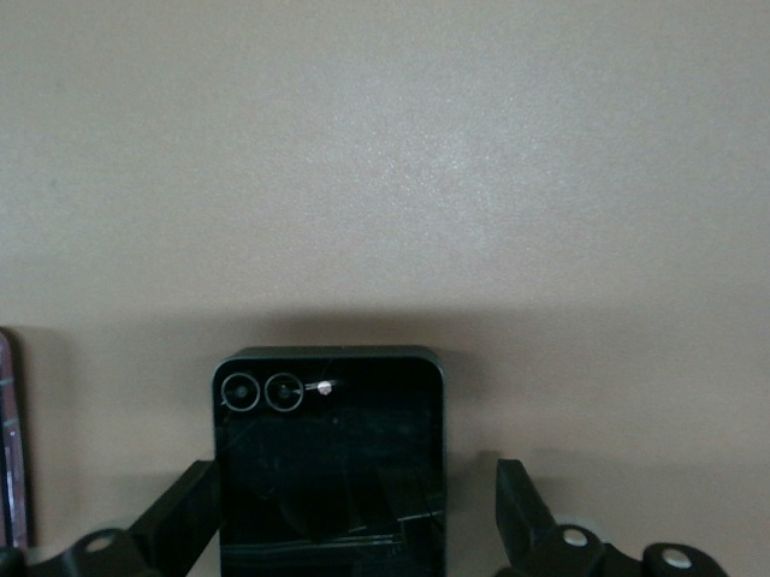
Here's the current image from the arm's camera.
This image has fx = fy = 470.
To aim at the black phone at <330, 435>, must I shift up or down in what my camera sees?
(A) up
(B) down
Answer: A
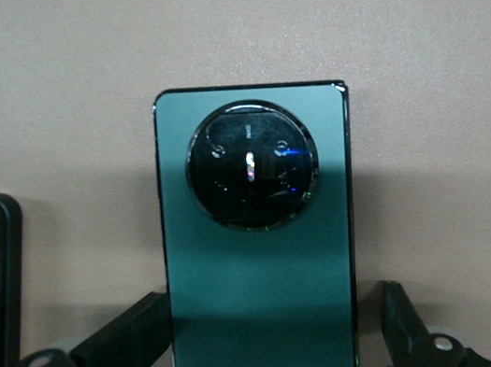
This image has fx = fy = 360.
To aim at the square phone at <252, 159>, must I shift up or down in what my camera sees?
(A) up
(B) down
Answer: A
